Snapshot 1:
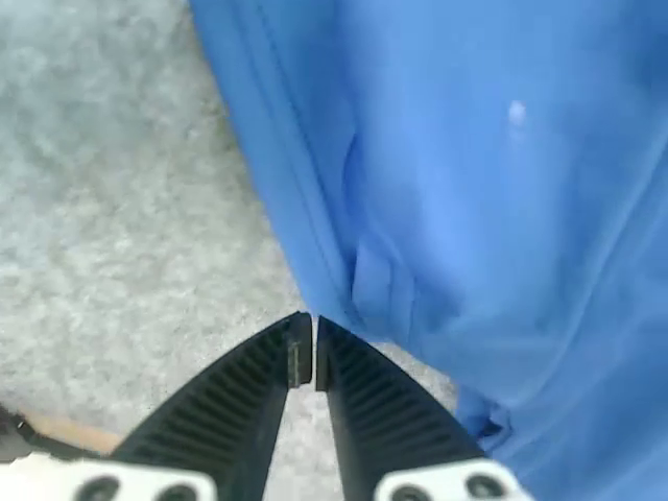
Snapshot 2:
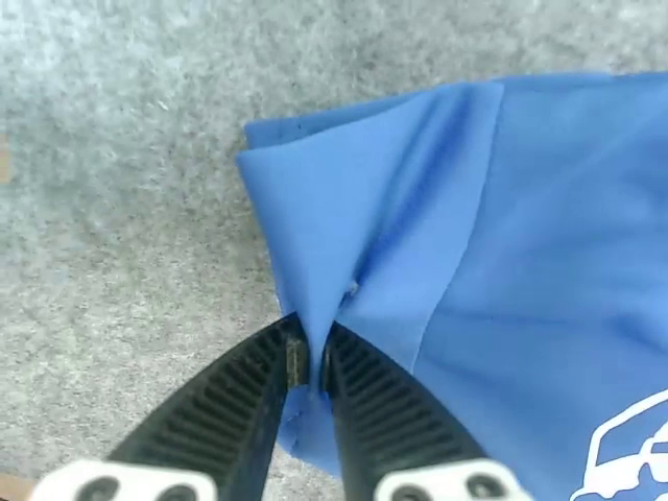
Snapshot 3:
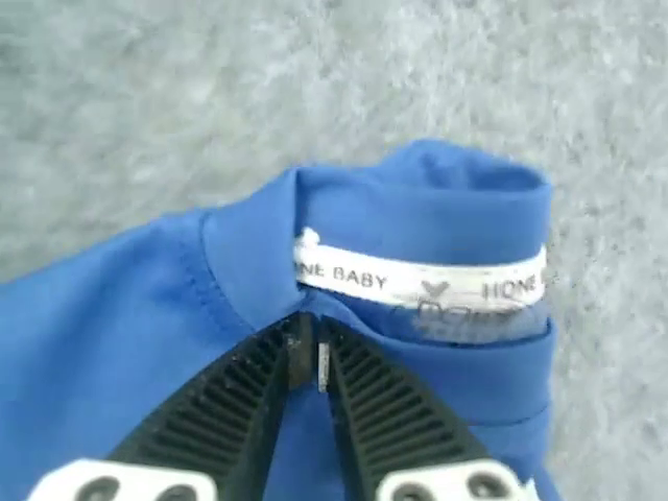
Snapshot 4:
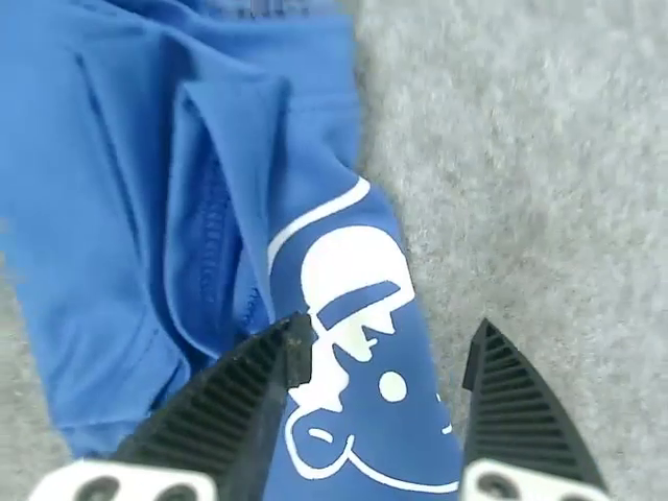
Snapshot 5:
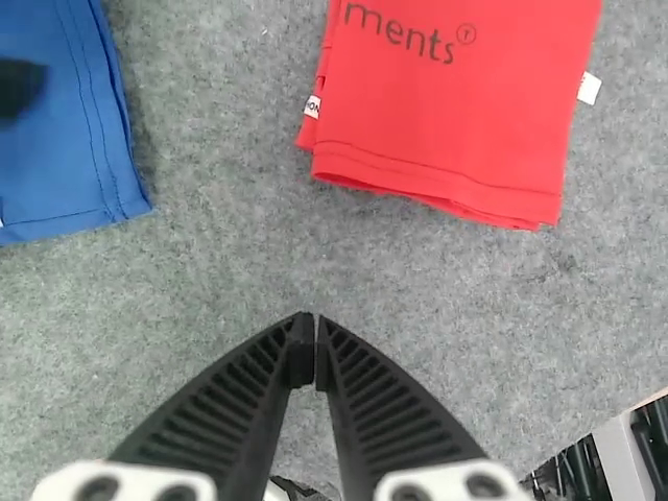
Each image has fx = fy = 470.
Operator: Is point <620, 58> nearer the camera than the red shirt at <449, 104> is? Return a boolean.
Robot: false
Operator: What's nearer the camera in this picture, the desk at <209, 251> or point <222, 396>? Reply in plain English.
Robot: Point <222, 396>.
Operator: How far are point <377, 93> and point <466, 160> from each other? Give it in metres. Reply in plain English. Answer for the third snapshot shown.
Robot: Around 0.030 metres, point to point.
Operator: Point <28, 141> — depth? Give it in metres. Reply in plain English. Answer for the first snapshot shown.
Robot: It's about 0.128 metres away.
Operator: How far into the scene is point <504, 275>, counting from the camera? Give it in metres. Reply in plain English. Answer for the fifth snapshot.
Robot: It's about 0.290 metres away.
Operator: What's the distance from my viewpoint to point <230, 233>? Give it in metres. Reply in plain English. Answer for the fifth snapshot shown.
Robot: 0.261 metres, roughly.
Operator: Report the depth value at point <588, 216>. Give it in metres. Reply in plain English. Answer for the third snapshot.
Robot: Roughly 0.147 metres from the viewpoint.
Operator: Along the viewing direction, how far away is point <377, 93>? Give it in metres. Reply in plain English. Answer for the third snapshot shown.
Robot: That's 0.128 metres.
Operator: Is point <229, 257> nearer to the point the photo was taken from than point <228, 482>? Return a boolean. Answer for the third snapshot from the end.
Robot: false
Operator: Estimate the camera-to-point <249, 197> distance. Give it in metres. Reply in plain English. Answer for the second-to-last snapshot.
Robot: Point <249, 197> sits about 0.140 metres away.
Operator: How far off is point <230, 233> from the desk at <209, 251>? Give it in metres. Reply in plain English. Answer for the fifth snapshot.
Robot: Around 0.015 metres, point to point.
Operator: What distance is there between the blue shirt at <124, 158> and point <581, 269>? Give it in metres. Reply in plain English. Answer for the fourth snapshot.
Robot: approx 0.175 metres
